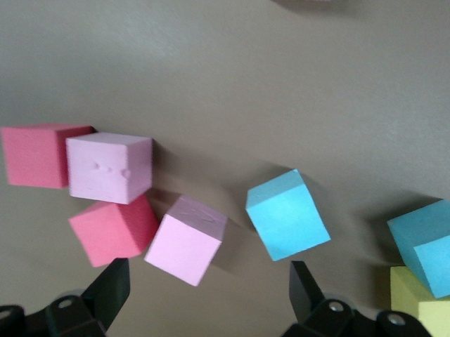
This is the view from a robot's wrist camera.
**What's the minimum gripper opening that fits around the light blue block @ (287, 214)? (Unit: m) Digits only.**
0.059

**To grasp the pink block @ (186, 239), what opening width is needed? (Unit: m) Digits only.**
0.061

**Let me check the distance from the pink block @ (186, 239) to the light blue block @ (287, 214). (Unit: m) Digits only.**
0.101

